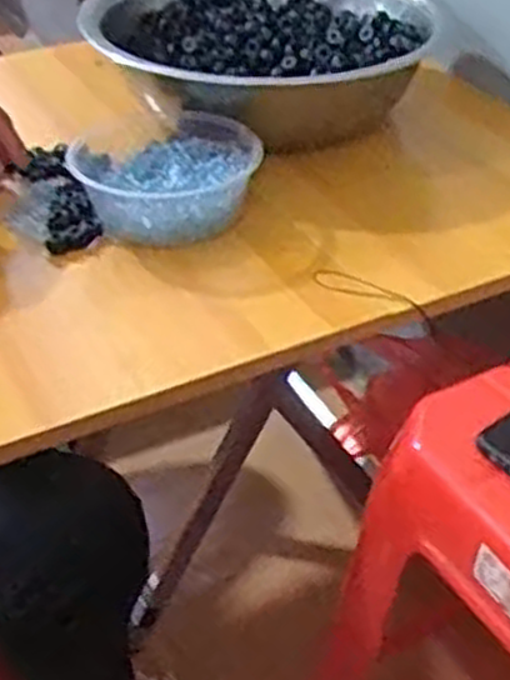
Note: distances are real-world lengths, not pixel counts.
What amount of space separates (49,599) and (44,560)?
0.175ft

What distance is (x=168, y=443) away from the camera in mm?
1308

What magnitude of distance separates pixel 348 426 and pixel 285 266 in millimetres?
403

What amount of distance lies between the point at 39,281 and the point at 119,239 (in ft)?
0.230

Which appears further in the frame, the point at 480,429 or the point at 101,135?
the point at 101,135

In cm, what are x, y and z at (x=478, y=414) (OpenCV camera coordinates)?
(14.4, 4.8, 60.5)

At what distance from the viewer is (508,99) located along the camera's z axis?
3.026ft

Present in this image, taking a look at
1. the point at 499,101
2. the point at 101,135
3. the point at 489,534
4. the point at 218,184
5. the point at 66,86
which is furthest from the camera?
the point at 66,86

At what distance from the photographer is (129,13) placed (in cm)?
95.0

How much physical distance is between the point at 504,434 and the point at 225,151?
0.334 meters

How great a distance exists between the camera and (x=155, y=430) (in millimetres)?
1286

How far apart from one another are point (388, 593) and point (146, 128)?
463 mm

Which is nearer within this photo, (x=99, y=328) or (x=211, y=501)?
(x=99, y=328)

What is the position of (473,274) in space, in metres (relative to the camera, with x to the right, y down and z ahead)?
(0.161, -0.048, 0.695)

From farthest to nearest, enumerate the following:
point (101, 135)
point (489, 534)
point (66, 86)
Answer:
1. point (66, 86)
2. point (101, 135)
3. point (489, 534)

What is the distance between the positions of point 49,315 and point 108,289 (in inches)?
2.05

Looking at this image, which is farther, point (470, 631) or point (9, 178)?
point (470, 631)

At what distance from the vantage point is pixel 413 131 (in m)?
0.874

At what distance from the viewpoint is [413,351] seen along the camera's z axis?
109.0 cm

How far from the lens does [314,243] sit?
29.45 inches

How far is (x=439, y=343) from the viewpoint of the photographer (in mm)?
1068

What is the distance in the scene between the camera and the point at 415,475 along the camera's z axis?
61.0cm

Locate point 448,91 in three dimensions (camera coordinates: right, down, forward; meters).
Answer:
(0.185, -0.238, 0.911)
